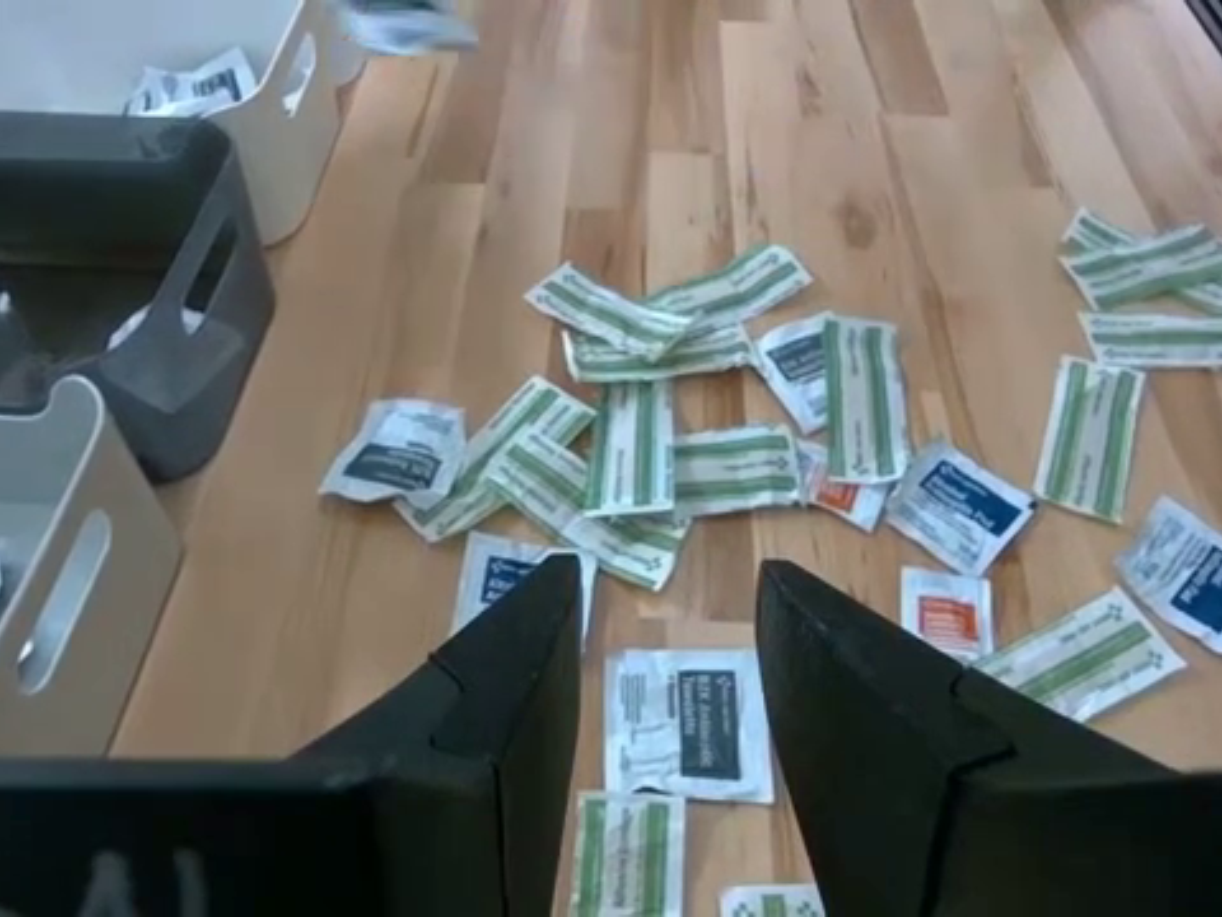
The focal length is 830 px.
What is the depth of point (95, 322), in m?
0.389
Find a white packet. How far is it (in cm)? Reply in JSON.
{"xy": [1192, 574], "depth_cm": 31.0}
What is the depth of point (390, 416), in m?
0.352
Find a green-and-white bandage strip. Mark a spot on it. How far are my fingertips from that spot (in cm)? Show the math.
Where the fingertips would meet: at (682, 609), depth ≈ 11.0 cm
Green-and-white bandage strip: at (632, 457), depth ≈ 33.5 cm
Forward = object depth - fingertip depth = 33.5 - 11.0 = 22.5 cm
Right of the fingertips ≈ 0.1 cm
Down from the fingertips ≈ -2.2 cm
Distance = √(forward² + right² + down²) = √(22.5² + 0.1² + (-2.2)²) = 22.6 cm
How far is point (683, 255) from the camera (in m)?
0.411
